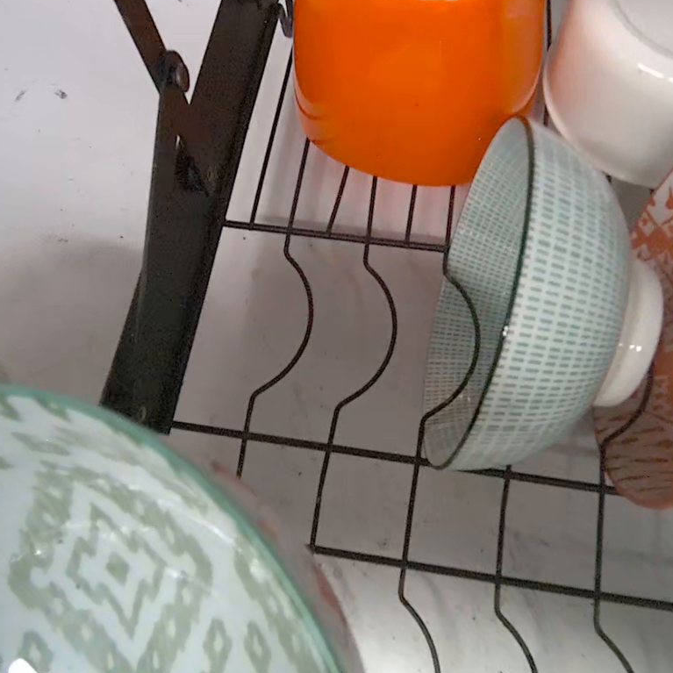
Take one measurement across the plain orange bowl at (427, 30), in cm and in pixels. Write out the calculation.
Real size ≈ 9.7 cm
Endpoints: (295, 30), (544, 30)
Size in pixels = 544 − 295 = 249 px
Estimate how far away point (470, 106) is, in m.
0.231
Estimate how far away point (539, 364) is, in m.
0.160
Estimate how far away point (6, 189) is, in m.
0.311
